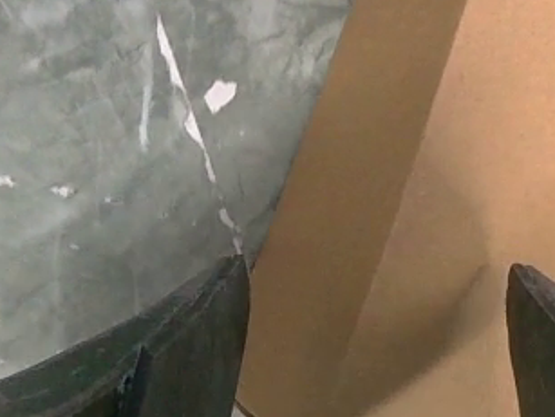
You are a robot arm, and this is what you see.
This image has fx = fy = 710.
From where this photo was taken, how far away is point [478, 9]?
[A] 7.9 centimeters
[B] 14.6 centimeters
[B]
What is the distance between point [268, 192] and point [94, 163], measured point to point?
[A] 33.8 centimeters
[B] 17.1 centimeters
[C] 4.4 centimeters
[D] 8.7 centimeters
[C]
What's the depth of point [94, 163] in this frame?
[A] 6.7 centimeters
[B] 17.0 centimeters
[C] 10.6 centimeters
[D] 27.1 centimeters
[B]
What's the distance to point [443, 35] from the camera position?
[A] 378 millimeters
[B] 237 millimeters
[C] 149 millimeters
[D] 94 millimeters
[C]
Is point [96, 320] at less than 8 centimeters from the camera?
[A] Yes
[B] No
[B]
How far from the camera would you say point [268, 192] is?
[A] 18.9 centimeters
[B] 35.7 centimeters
[A]
